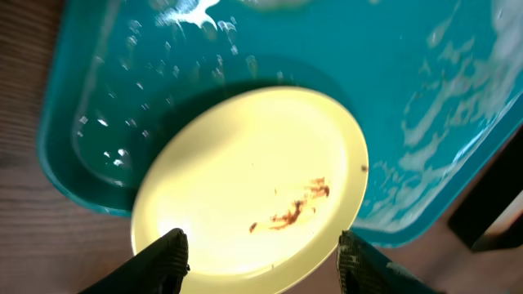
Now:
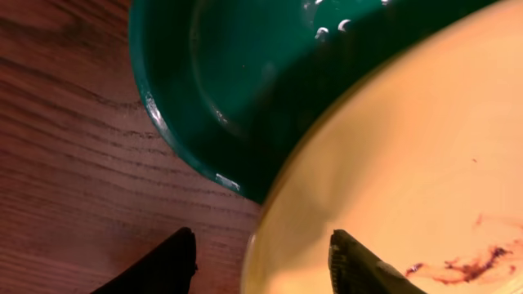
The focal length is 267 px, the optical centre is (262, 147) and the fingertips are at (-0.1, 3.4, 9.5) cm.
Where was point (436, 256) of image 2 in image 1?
[262, 216]
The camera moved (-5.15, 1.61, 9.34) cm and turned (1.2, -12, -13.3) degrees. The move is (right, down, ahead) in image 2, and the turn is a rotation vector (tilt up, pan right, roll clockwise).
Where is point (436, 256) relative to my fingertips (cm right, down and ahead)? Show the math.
Match in image 1: (262, 216)
Lens distortion: small
With the camera's turn undone = (262, 216) rotated by (-1.2, 12, 13.3) degrees = (301, 228)
Shift in x = 301 - 436 = -135 px
Pixels from centre = 301 - 262 = 39 px
Depth = (focal length × move right - pixels from centre × move ahead) / shift = (267 × (-5.15) - 39 × 9.34) / (-135) = (-1375.05 - 364.26) / (-135) = -1739.31 / (-135) = 12.9 cm
Right of the camera ≈ 8.6 cm
Down from the camera ≈ 5.4 cm
Offset = (right, down, depth) - fingertips = (8.6, 5.4, 12.9) - (-0.1, 3.4, 9.5) = (8.7, 2.0, 3.4) cm
Between the fingers? no
